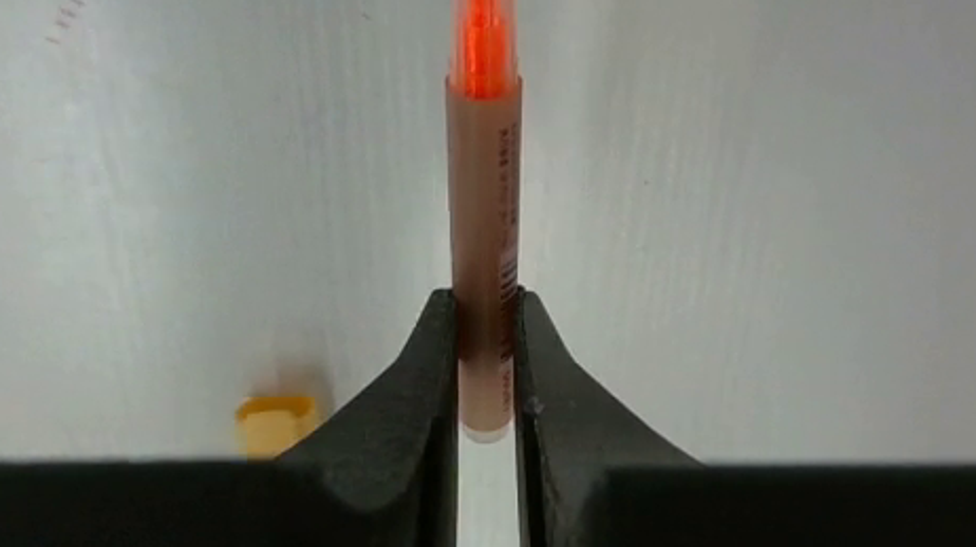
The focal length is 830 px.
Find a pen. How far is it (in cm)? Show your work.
Pixel: (484, 87)
Edges: (448, 165), (518, 165)
Size in pixels = 518 − 448 = 70 px
Physical size ≈ 1.0 cm
Distance from the camera = focal length × physical size / size in pixels = 830 × 1.0 / 70 = 11.9 cm
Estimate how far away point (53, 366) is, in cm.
23.9
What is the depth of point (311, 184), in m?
0.23
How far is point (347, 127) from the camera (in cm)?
22.1
